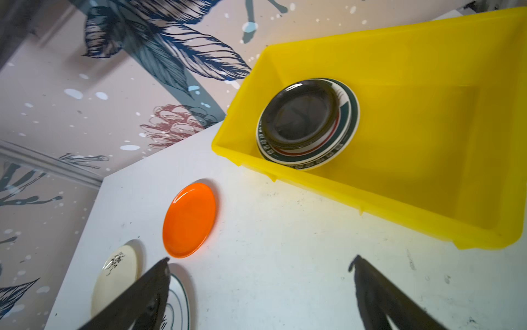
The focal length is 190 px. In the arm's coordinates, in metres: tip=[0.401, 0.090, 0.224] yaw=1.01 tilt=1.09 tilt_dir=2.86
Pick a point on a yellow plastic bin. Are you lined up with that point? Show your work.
Yellow plastic bin: pixel (431, 166)
Spot straight below the gripper: (335, 281)
Gap right in the image ≈ 0.150 m
Gap up in the image ≈ 0.121 m
Image right, in the arm's axes = (cos(yaw), sin(yaw)) = (cos(1.01), sin(1.01)) = (0.532, 0.847)
Image up, in the arm's axes = (-sin(yaw), cos(yaw)) = (-0.847, 0.532)
Move = gap right × image right + gap up × image up = 0.150 × (0.532, 0.847) + 0.121 × (-0.847, 0.532) = (-0.023, 0.191) m
Goal = tip + move = (0.401, 0.090) + (-0.023, 0.191) = (0.378, 0.281) m
Distance to move = √((-0.023)² + 0.191²) = 0.192 m
Lined up (within 0.02 m)? 0.192 ≥ 0.02, so no
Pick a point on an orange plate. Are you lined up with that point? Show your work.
Orange plate: pixel (191, 213)
Spot straight below the gripper: (335, 281)
Gap right in the image ≈ -0.290 m
Gap up in the image ≈ 0.126 m
Image right, in the arm's axes = (cos(yaw), sin(yaw)) = (cos(1.01), sin(1.01)) = (0.532, 0.847)
Image up, in the arm's axes = (-sin(yaw), cos(yaw)) = (-0.847, 0.532)
Move = gap right × image right + gap up × image up = -0.290 × (0.532, 0.847) + 0.126 × (-0.847, 0.532) = (-0.261, -0.179) m
Goal = tip + move = (0.401, 0.090) + (-0.261, -0.179) = (0.140, -0.089) m
Distance to move = √((-0.261)² + (-0.179)²) = 0.316 m
Lined up (within 0.02 m)? 0.316 ≥ 0.02, so no
